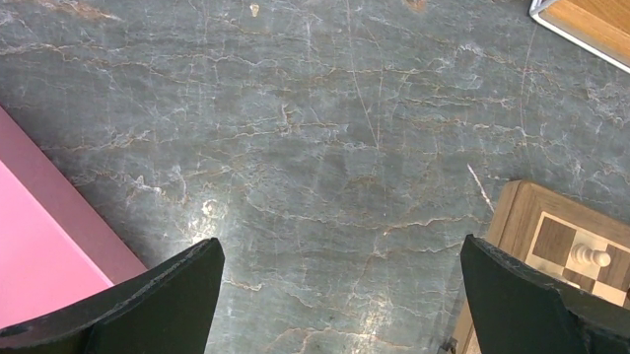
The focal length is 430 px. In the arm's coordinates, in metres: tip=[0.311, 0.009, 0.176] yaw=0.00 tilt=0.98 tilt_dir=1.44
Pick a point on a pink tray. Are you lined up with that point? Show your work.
Pink tray: at (25, 252)
Where the gripper would land if lowered vertically: (299, 240)
Gap right in the picture ≈ -0.177 m
Gap up in the picture ≈ -0.007 m
Picture right, in the arm's axes = (cos(yaw), sin(yaw)) = (cos(0.00), sin(0.00)) = (1.000, 0.000)
Picture up, in the arm's axes = (-sin(yaw), cos(yaw)) = (0.000, 1.000)
Move = gap right × picture right + gap up × picture up = -0.177 × (1.000, 0.000) + (-0.007) × (0.000, 1.000) = (-0.177, -0.007) m
Goal = tip + move = (0.311, 0.009) + (-0.177, -0.007) = (0.134, 0.002) m
Distance to move = √((-0.177)² + (-0.007)²) = 0.177 m
Lined up (within 0.02 m)? 0.177 ≥ 0.02, so no
